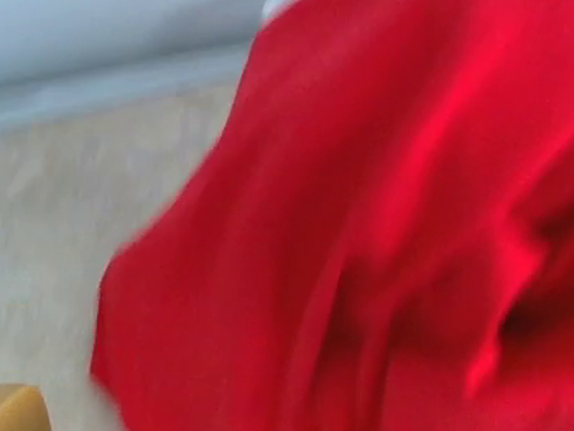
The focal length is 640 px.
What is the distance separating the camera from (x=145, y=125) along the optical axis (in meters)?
0.594

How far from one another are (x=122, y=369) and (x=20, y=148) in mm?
245

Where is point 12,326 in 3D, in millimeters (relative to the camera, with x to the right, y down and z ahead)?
(-188, 75, 451)

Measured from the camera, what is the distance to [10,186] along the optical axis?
516mm

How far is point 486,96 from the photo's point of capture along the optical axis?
170mm

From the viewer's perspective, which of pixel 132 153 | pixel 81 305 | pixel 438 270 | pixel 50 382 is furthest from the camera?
pixel 132 153

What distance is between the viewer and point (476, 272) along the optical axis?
0.180 metres

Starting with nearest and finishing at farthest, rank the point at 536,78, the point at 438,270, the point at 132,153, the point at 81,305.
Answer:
1. the point at 536,78
2. the point at 438,270
3. the point at 81,305
4. the point at 132,153

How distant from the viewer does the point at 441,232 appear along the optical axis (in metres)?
0.182

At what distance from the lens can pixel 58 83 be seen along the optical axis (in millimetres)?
601

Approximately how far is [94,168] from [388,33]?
1.358ft

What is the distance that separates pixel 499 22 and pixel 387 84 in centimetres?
3.7

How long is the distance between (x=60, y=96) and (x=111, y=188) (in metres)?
0.115

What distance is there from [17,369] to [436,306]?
13.21 inches

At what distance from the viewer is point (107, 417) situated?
0.433m

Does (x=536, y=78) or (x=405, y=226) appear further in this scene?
(x=405, y=226)

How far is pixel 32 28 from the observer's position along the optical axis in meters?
0.608

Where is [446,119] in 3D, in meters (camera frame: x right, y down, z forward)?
(0.044, -0.027, 0.174)

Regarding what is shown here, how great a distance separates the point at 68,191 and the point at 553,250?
0.430 meters

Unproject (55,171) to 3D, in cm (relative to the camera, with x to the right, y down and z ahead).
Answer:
(-19.1, -3.7, 53.5)

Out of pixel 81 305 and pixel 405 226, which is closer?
pixel 405 226

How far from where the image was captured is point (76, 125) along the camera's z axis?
57.2cm
